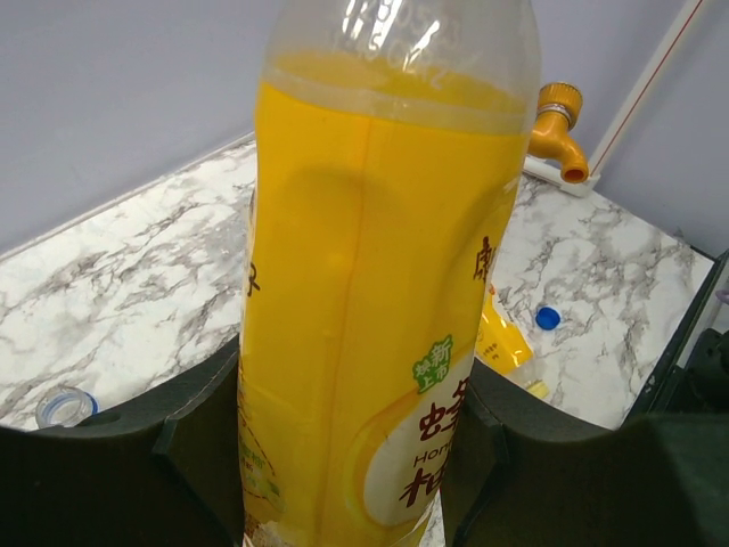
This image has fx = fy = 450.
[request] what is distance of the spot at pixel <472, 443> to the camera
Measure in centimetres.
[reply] 7.8 cm
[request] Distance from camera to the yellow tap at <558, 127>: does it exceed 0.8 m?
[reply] No
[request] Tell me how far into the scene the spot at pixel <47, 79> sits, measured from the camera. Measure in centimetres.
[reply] 51.3 cm
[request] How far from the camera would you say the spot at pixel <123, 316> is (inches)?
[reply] 21.7 in
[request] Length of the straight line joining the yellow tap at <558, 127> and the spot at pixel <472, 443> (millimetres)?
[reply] 338 mm
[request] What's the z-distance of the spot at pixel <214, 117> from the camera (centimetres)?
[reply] 72.3 cm
